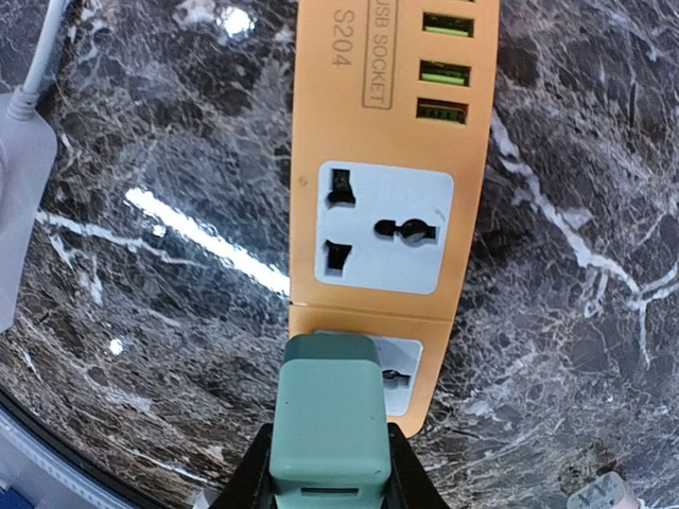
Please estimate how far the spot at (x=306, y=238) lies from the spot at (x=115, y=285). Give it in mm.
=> Approx. 113 millimeters.
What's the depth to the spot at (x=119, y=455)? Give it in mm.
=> Approx. 217 millimeters.
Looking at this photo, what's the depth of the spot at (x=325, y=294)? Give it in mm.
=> Approx. 101 millimeters.
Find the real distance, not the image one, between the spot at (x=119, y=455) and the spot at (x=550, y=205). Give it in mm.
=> Approx. 312 millimeters.
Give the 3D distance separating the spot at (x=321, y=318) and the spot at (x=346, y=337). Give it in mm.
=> Approx. 9 millimeters.
